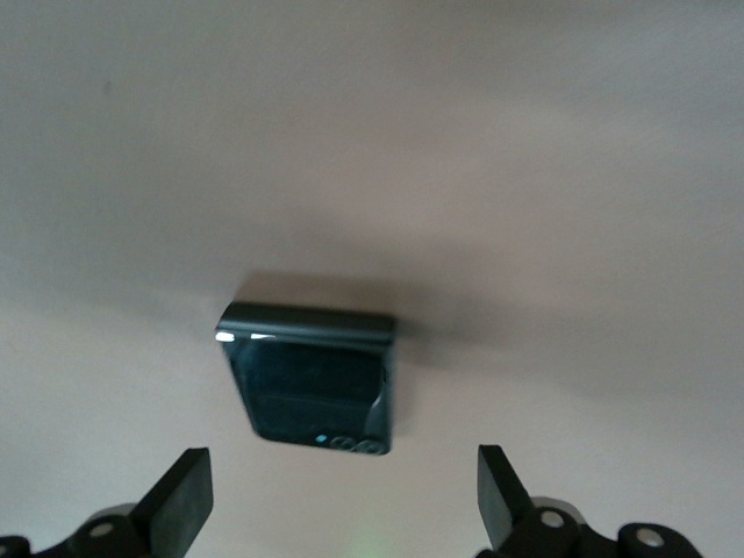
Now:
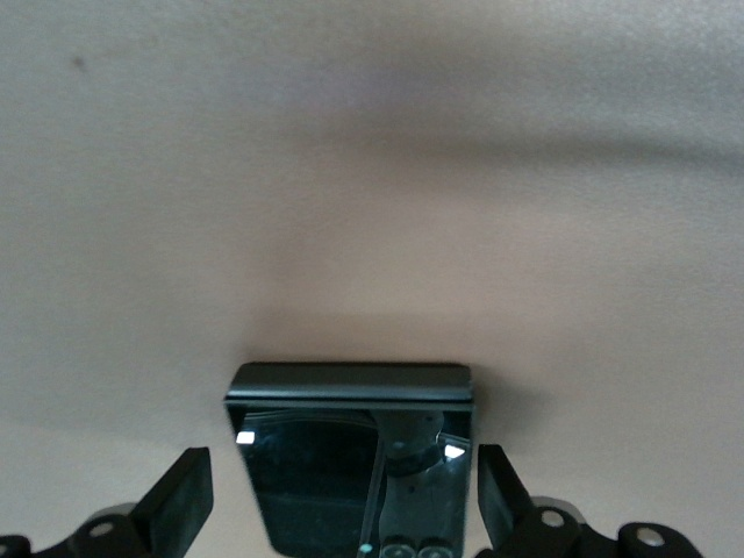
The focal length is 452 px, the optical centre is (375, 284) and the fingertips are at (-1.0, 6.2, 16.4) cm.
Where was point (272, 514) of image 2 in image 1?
[254, 408]
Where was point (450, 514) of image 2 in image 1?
[380, 418]
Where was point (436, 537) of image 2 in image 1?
[373, 434]
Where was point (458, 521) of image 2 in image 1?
[386, 424]
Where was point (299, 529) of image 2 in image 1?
[274, 420]
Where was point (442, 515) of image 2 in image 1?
[375, 419]
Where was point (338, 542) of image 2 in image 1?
[302, 431]
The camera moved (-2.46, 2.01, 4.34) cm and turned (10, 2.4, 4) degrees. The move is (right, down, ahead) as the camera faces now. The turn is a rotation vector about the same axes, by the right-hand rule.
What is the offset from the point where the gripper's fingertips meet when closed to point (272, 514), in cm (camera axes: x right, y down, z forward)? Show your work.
In image 1: (254, 408)
Lens distortion: small
Corrected for the turn = (254, 408) rotated by (-10, -2.4, -4) degrees = (237, 510)
Disparity in x = 237 − 272 = -35 px
Pixels from centre = 237 − 375 = -138 px
Depth = (focal length × move right − pixels from centre × move ahead) ÷ disparity = (452 × (-2.46) − (-138) × 4.34) ÷ (-35) = (-1111.92 − (-598.92)) ÷ (-35) = -513 ÷ (-35) = 14.7 cm
Right of the camera = (x − centre x) × depth ÷ focal length = (272 − 375) × 14.7 ÷ 452 = -3.3 cm
Down from the camera = (y − centre y) × depth ÷ focal length = (514 − 284) × 14.7 ÷ 452 = 7.5 cm
Offset = (right, down, depth) − fingertips = (-3.3, 7.5, 14.7) − (-1.0, 6.2, 16.4) = (-2.3, 1.3, -1.7) cm
Is that point where the fingertips would close? maybe
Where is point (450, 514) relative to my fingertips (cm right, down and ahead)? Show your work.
In image 1: (380, 418)
Lens distortion: small
Corrected for the turn = (380, 418) rotated by (-10, -2.4, -4) degrees = (374, 509)
Disparity in x = 374 − 450 = -76 px
Pixels from centre = 374 − 375 = -1 px
Depth = (focal length × move right − pixels from centre × move ahead) ÷ disparity = (452 × (-2.46) − (-1) × 4.34) ÷ (-76) = (-1111.92 − (-4.34)) ÷ (-76) = -1107.58 ÷ (-76) = 14.6 cm
Right of the camera = (x − centre x) × depth ÷ focal length = (450 − 375) × 14.6 ÷ 452 = 2.4 cm
Down from the camera = (y − centre y) × depth ÷ focal length = (514 − 284) × 14.6 ÷ 452 = 7.4 cm
Offset = (right, down, depth) − fingertips = (2.4, 7.4, 14.6) − (-1.0, 6.2, 16.4) = (3.4, 1.2, -1.8) cm
Is that point where the fingertips would close? maybe
